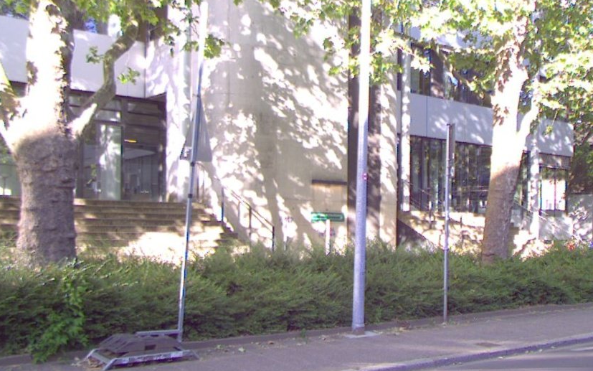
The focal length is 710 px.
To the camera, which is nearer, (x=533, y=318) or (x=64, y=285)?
(x=64, y=285)

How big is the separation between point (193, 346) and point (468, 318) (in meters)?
5.22

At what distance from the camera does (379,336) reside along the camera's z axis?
33.2 ft

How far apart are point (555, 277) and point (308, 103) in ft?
29.1

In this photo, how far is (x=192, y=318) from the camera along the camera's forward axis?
9.15m

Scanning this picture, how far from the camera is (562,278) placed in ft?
48.8

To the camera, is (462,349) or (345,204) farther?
(345,204)

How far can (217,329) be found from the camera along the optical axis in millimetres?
9332

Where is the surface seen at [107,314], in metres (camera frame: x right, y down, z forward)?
(-2.21, 1.47, 8.49)

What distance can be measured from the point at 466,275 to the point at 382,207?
919 centimetres

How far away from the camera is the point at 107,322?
336 inches

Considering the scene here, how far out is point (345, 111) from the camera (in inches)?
832

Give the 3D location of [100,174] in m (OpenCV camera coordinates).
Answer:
(-6.17, -0.31, 23.06)

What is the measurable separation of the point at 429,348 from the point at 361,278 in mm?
1563

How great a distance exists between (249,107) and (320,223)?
375 cm

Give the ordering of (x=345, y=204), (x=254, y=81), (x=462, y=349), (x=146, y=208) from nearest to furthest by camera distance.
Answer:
(x=462, y=349), (x=146, y=208), (x=254, y=81), (x=345, y=204)

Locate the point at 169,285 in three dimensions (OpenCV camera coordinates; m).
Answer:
(-1.62, 1.23, 9.21)

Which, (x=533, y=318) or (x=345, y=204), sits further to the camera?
(x=345, y=204)

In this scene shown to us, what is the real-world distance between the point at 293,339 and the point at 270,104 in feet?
35.4

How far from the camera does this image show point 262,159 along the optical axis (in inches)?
764

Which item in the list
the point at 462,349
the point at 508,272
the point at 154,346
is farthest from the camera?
the point at 508,272

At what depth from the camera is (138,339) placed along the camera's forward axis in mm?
7916

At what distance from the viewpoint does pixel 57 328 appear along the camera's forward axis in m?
7.97
